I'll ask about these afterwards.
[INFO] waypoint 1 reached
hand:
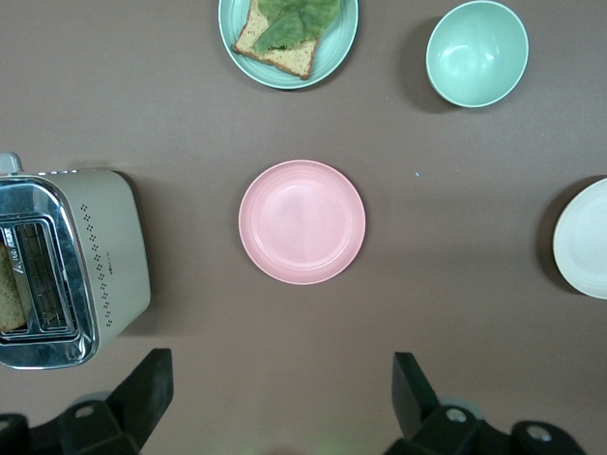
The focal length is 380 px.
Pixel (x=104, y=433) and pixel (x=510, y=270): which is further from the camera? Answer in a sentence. Between pixel (x=104, y=433) and pixel (x=510, y=270), the greater distance from the camera belongs to pixel (x=510, y=270).
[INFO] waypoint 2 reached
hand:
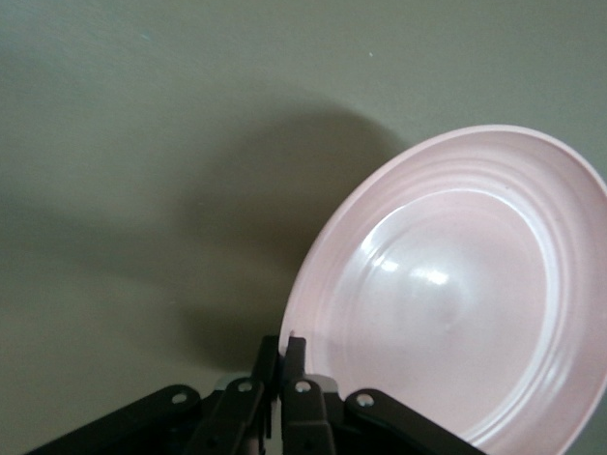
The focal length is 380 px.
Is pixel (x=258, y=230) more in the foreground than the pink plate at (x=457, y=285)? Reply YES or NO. NO.
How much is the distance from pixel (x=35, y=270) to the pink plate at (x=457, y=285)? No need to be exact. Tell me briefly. Straight-line distance, pixel (x=35, y=270) to the pink plate at (x=457, y=285): 24cm.
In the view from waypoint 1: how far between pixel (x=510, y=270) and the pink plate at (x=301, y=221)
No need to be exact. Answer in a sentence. Between pixel (x=510, y=270) and the pink plate at (x=301, y=221), the distance is 35cm.
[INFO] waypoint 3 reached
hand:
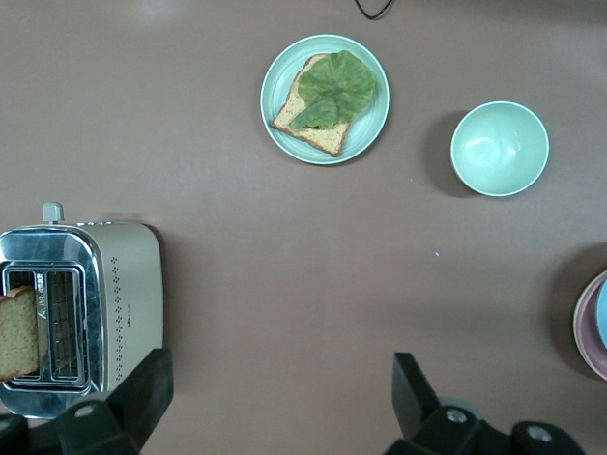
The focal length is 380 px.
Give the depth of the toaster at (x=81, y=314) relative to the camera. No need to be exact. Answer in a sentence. From where the picture was taken, the toaster at (x=81, y=314) is about 47cm away.
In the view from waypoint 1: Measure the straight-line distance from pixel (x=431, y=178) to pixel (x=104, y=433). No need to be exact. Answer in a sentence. Taking depth into account, pixel (x=431, y=178) and pixel (x=104, y=433) are 56cm apart.
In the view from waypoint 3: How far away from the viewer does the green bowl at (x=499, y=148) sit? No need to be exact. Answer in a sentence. Measured from the camera, the green bowl at (x=499, y=148) is 55cm away.
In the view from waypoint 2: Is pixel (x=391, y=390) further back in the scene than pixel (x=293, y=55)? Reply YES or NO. NO.
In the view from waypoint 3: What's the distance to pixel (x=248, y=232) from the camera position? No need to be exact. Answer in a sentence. The photo places pixel (x=248, y=232) at a depth of 61cm.
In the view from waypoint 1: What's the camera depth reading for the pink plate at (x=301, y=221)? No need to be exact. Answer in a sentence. From where the picture was taken, the pink plate at (x=301, y=221) is about 60cm away.
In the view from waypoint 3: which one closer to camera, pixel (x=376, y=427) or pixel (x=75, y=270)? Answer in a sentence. Out of pixel (x=376, y=427) and pixel (x=75, y=270), closest to the camera is pixel (x=75, y=270).
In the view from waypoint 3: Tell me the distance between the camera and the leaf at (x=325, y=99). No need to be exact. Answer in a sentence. Measured from the camera, the leaf at (x=325, y=99) is 56cm away.
